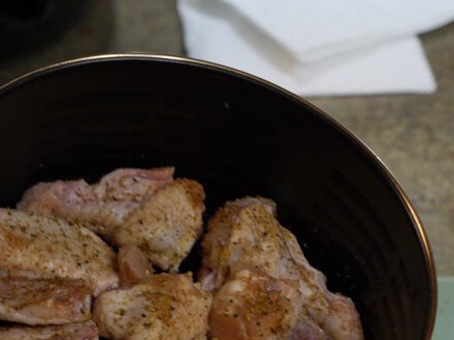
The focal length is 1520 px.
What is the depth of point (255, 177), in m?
0.793
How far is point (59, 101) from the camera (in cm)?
76.0
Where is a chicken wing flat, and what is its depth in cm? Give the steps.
Pixel: (130, 211)
Edge pixels: (26, 192), (201, 224)
Apparent span = √((201 − 26)² + (224 − 192)²) = 178 px
True span ≈ 9.2 cm
Distance from the camera = focal length × true span ÷ apparent span = 1520 × 9.2 ÷ 178 = 78.6 cm
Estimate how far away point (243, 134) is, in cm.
77.7
